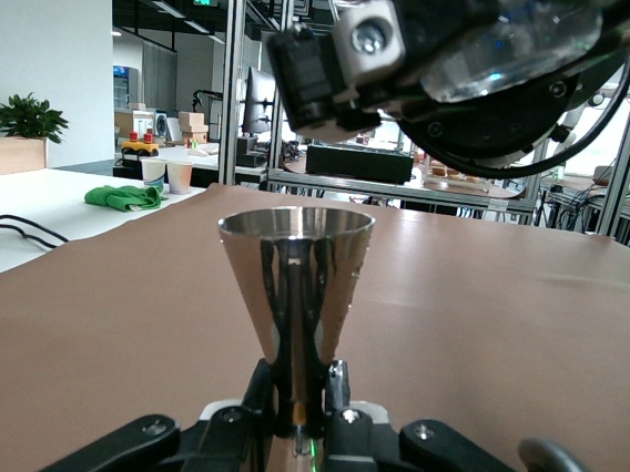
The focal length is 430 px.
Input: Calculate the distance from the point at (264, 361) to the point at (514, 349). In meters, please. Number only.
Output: 0.435
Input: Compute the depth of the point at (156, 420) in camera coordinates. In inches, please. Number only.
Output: 4.6
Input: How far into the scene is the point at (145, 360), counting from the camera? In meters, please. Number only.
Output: 0.406
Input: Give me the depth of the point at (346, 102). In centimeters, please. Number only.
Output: 16.3
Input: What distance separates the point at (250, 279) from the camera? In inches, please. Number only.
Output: 4.8
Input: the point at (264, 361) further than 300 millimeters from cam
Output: nope
